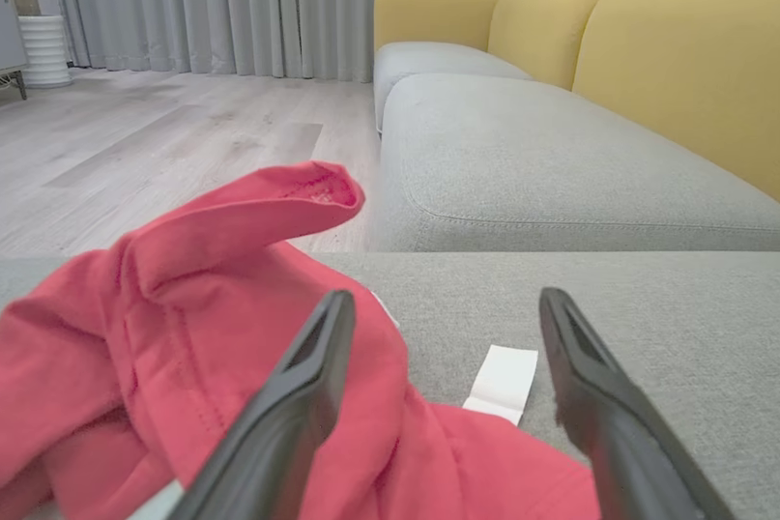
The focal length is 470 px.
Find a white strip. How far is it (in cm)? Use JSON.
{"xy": [497, 398], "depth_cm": 21.4}
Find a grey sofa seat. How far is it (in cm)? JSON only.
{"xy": [518, 171], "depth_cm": 61.1}
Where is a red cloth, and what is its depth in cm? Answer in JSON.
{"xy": [449, 507], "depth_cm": 15.0}
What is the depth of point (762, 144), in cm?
76.9
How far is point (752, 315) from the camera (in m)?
0.299
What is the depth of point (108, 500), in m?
0.131
